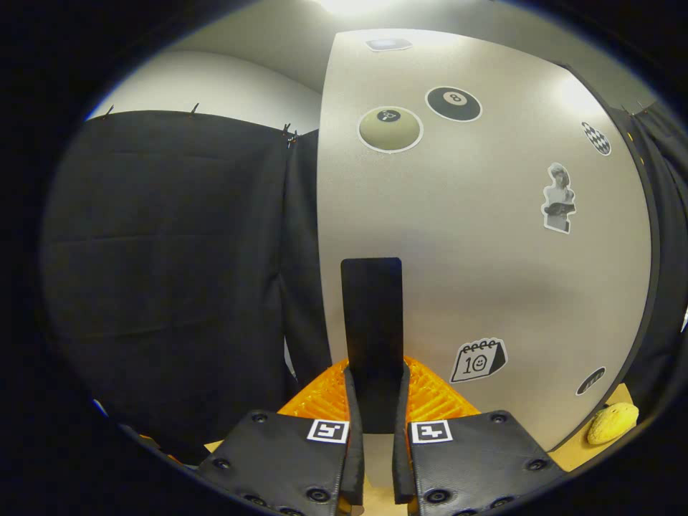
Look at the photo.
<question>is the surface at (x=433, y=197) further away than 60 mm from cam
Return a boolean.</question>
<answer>true</answer>
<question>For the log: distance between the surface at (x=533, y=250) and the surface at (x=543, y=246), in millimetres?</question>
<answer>I get 9 mm.</answer>
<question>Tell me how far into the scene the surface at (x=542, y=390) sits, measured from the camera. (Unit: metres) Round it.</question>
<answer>0.10 m.</answer>
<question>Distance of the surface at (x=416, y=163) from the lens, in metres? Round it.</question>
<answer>I'd say 0.13 m.</answer>
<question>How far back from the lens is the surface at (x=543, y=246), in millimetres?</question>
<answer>It's about 105 mm away.</answer>
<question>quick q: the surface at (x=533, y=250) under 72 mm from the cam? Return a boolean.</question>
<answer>false</answer>
